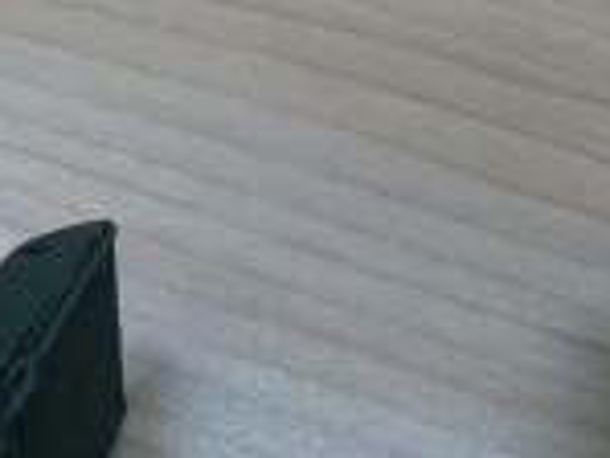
**What is the distance between the camera and the point at column 575, row 153? Report lengths in metres.**
0.126 metres.

**distance from camera to the point at column 194, row 42? Report lengths in metres.**
0.136 metres.

**What is the direct line distance between the point at column 194, row 42 and the point at column 321, row 177? Report lengths in metres.**
0.031 metres.

**How far from the camera would you say the point at column 305, row 386 is? Report lengths in metres.**
0.109 metres.

**Checking: how far is the point at column 534, row 353 from my camera right now? Report lengths in metres.**
0.111 metres.

